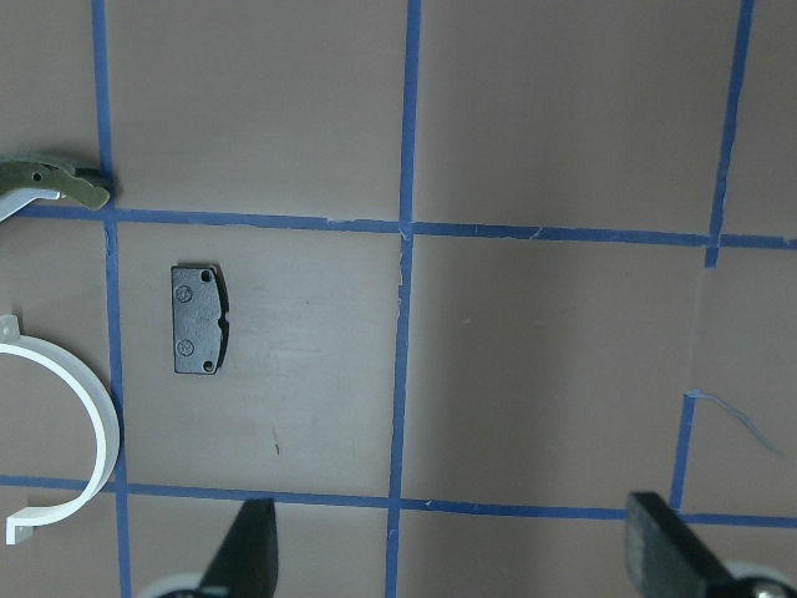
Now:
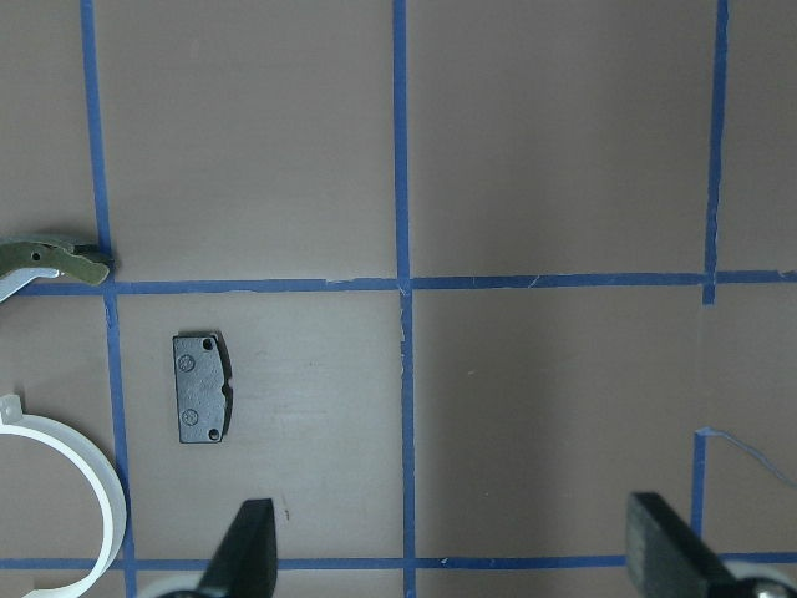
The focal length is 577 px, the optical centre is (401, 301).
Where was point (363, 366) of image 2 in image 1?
[359, 308]
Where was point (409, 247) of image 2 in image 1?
[413, 190]
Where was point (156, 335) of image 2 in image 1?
[155, 264]
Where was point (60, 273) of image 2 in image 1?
[61, 195]
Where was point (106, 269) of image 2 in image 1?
[107, 194]
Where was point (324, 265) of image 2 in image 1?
[326, 204]
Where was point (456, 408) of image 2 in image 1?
[450, 355]
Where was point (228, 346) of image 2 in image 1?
[226, 280]
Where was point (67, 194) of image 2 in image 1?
[70, 116]
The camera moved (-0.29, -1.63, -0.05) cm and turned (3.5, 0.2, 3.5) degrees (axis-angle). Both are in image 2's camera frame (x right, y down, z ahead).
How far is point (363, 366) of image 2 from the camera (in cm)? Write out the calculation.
Same point in image 1: (359, 308)
Lens distortion: small
Without the rotation = (359, 308) rotated by (-3.5, -0.2, -3.5) degrees = (358, 346)
Parallax in y = 346 - 366 = -20 px
Pixels from centre = 346 - 301 = 45 px
Depth = (focal length * move down - pixels from centre * move ahead) / parallax = (577 * (-1.63) - 45 * (-0.05)) / (-20) = (-940.51 - (-2.25)) / (-20) = -938.26 / (-20) = 46.9 cm
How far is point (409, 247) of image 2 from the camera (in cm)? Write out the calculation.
Same point in image 1: (413, 190)
Lens distortion: small
Without the rotation = (413, 190) rotated by (-3.5, -0.2, -3.5) degrees = (405, 226)
Parallax in y = 226 - 247 = -21 px
Pixels from centre = 226 - 301 = -75 px
Depth = (focal length * move down - pixels from centre * move ahead) / parallax = (577 * (-1.63) - (-75) * (-0.05)) / (-21) = (-940.51 - 3.75) / (-21) = -944.26 / (-21) = 45.0 cm
